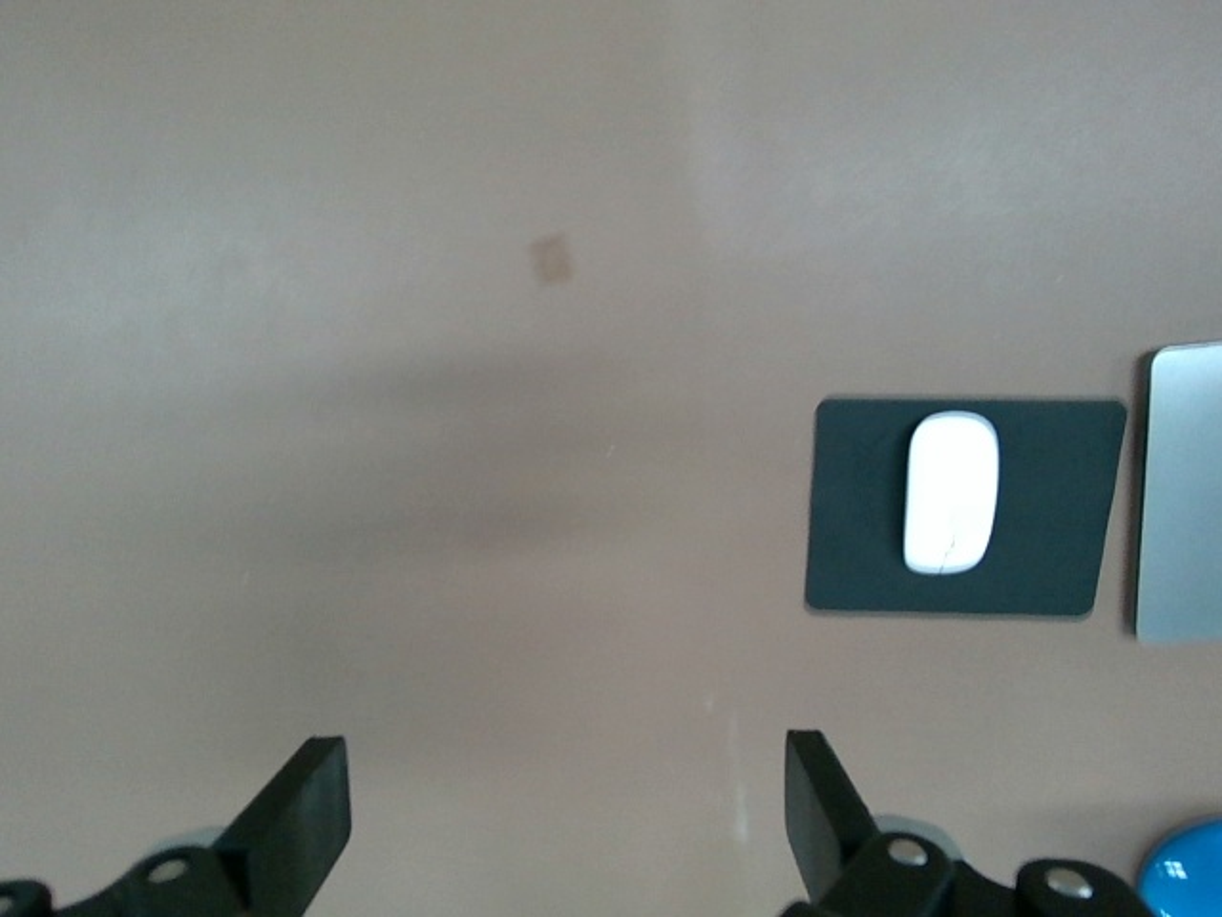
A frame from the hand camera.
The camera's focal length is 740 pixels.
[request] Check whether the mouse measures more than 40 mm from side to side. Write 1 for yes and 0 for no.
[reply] 1
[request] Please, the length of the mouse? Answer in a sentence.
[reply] The length of the mouse is about 116 mm.
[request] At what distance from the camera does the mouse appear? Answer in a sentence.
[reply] In camera coordinates, the mouse has a depth of 503 mm.
